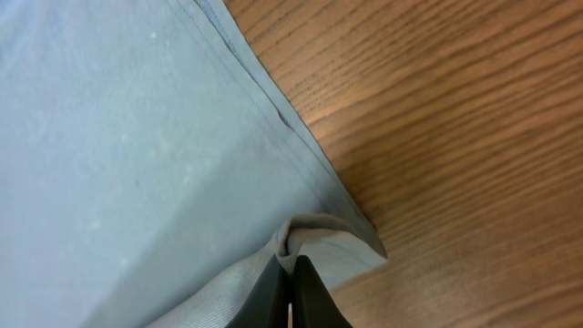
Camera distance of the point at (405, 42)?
7.0 in

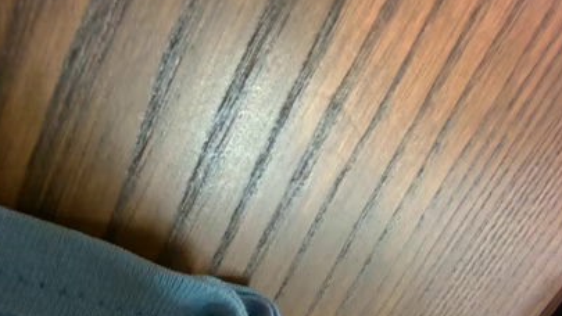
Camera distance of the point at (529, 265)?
6.0 in

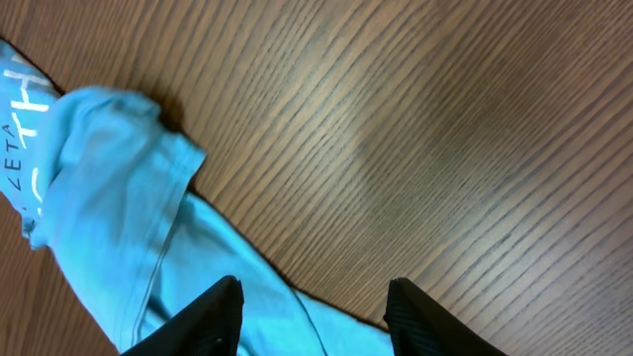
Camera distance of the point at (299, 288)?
10.8 in

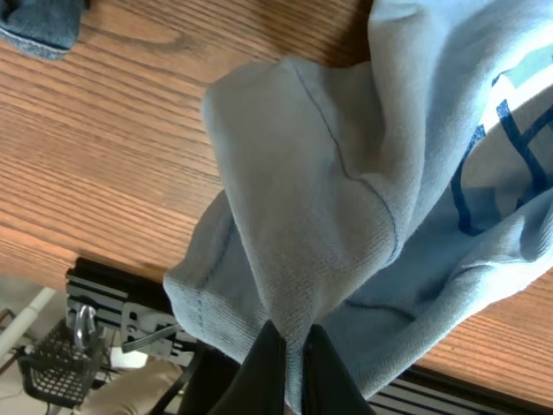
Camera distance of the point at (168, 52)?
8.0 in

